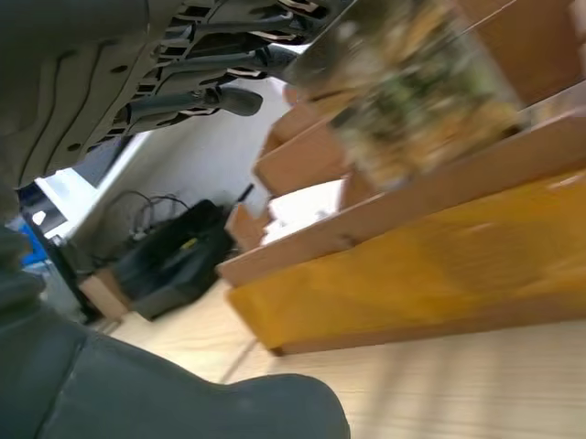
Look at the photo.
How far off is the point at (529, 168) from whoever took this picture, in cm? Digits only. 10.8
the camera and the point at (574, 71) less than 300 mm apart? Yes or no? Yes.
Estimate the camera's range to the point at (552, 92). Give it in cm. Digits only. 14.7
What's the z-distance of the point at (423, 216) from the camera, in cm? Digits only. 13.2
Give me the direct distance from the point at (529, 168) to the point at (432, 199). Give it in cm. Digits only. 2.9
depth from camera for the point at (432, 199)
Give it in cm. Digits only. 12.7
